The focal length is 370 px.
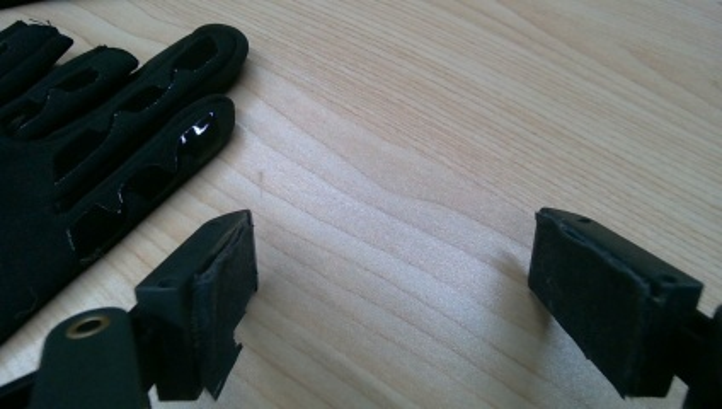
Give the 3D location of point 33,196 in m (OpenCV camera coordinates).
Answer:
(-0.092, -0.002, 0.103)

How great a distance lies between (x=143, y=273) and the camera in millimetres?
105

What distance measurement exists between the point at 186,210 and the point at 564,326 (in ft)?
0.35

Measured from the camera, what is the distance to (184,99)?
124 millimetres

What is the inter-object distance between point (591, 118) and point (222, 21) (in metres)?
0.15

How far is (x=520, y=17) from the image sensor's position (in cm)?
16.3

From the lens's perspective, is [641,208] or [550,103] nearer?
[641,208]

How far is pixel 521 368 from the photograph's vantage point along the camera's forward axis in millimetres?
94

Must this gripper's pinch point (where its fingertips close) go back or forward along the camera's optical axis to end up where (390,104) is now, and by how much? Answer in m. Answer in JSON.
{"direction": "forward", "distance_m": 0.024}

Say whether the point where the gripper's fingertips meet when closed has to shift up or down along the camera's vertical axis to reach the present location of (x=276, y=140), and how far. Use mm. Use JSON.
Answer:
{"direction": "up", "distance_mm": 29}

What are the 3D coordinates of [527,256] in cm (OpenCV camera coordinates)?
(4.9, 1.5, 10.8)

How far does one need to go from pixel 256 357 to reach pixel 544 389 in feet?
0.24

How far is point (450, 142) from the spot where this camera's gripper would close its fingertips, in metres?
0.04

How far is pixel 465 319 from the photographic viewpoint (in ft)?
0.33

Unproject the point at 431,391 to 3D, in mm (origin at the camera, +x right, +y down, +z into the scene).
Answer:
(18, 46, 91)

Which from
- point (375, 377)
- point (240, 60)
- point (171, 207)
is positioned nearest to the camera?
point (375, 377)

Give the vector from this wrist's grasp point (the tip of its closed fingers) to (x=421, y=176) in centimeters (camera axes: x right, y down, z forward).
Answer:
(1.1, -1.6, 0.9)

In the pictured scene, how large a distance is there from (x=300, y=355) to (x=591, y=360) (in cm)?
6.5

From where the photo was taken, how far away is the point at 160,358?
6.1 centimetres

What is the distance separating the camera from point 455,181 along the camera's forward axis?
120 mm

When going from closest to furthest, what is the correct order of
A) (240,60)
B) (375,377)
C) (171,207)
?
(375,377) → (171,207) → (240,60)

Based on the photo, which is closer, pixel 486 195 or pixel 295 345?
pixel 295 345

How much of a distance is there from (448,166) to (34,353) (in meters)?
0.13

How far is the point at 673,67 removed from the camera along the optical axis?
14.8cm

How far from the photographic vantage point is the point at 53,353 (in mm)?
51

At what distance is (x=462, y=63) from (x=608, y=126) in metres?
0.06

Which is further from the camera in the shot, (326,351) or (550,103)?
(550,103)
